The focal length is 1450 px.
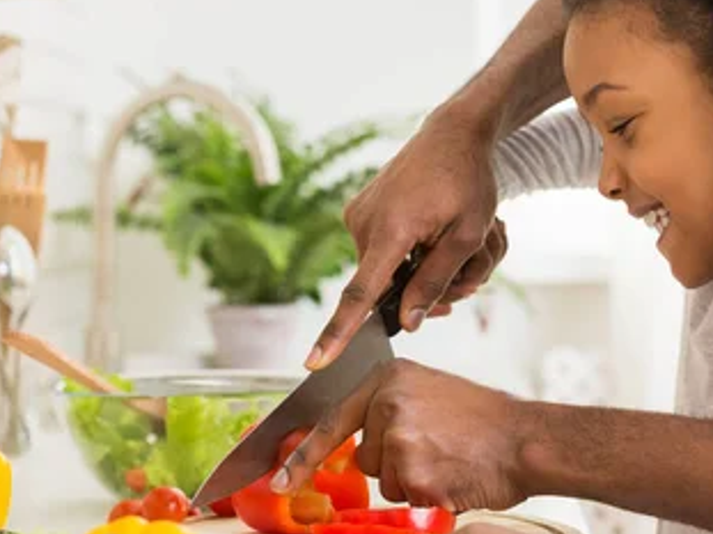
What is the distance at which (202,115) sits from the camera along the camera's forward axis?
9.84 feet

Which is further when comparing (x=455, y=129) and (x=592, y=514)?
(x=592, y=514)

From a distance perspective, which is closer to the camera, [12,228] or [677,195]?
[677,195]

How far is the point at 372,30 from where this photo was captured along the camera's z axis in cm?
313

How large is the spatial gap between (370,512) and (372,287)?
21cm

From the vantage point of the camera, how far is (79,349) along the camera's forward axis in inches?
109

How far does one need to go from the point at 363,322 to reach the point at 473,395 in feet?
0.81

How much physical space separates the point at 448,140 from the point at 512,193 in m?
0.19

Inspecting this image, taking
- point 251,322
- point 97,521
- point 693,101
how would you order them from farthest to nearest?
point 251,322
point 97,521
point 693,101

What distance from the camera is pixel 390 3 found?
3126 millimetres

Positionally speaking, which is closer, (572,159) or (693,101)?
(693,101)

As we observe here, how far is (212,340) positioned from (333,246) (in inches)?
16.2

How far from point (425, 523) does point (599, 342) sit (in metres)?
1.97

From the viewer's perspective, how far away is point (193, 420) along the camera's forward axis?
150 cm

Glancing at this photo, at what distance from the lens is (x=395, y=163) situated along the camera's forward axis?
1.47 meters

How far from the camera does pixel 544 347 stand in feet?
10.6

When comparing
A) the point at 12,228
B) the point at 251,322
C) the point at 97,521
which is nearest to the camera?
the point at 97,521

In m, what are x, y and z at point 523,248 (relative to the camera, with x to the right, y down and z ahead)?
(0.37, -0.04, 3.19)

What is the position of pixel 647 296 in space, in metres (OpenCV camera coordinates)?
(0.58, 0.06, 2.89)

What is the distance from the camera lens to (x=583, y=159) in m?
1.65

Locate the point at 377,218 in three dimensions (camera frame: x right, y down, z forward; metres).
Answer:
(0.02, -0.05, 1.41)

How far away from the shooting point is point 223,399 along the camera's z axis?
5.01 ft

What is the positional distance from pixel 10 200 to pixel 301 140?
128cm
